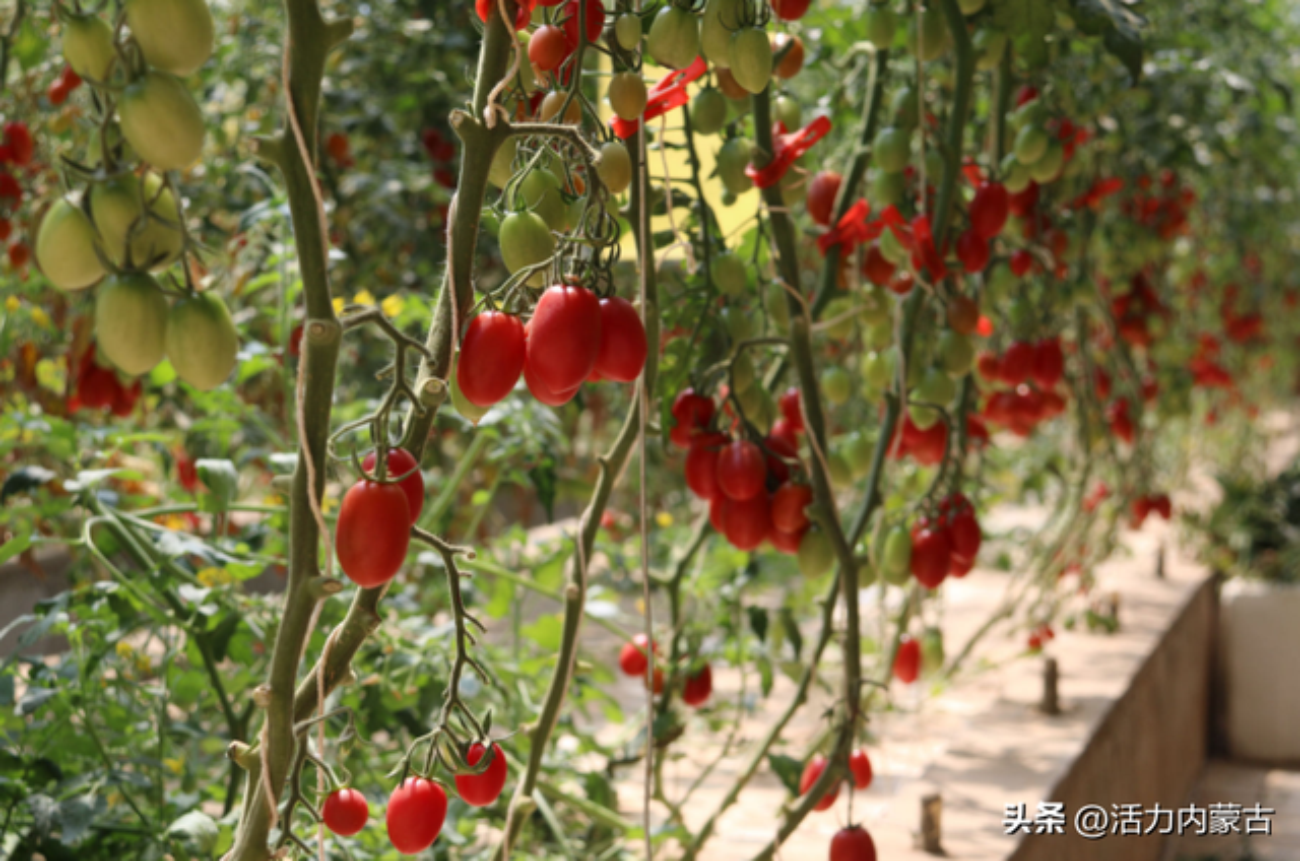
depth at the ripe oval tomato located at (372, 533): 0.726 m.
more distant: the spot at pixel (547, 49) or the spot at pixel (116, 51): The spot at pixel (547, 49).
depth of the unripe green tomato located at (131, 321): 0.638 m.
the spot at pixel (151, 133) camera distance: 0.624 m.
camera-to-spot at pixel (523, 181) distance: 0.827 m.
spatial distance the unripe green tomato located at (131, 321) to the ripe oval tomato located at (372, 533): 0.142 m.
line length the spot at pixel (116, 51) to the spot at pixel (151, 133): 0.036 m.
